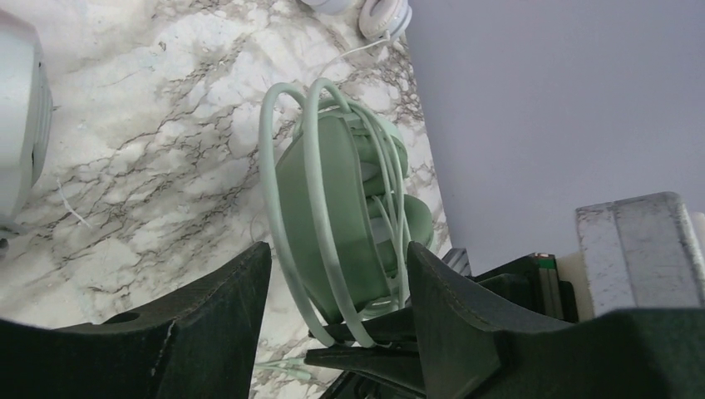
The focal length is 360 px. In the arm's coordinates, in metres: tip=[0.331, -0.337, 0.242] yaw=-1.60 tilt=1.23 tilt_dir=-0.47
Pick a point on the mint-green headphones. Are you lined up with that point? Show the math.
Mint-green headphones: at (346, 218)
Spot straight below the gripper: (338, 249)
Gap right in the image ≈ 0.020 m
Gap up in the image ≈ 0.016 m
Image right, in the arm's axes = (cos(yaw), sin(yaw)) = (cos(-1.60), sin(-1.60)) = (-0.029, -1.000)
Image up, in the arm's axes = (-sin(yaw), cos(yaw)) = (1.000, -0.029)
Move = gap right * image right + gap up * image up = 0.020 * (-0.029, -1.000) + 0.016 * (1.000, -0.029) = (0.015, -0.020) m
Target = tip + move = (0.331, -0.337) + (0.015, -0.020) = (0.346, -0.357) m
Length of the move = sqrt(0.015^2 + (-0.020)^2) = 0.025 m
Lined up (within 0.02 m)? 0.025 >= 0.02, so no
